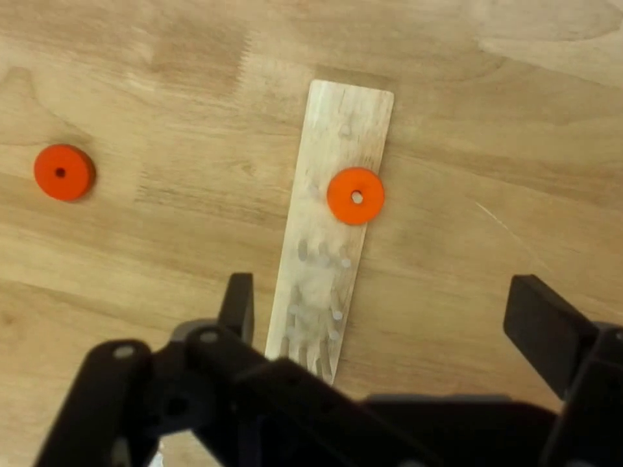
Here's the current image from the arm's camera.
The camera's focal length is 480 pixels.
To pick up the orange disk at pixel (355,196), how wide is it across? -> Looks like 3.7 cm.
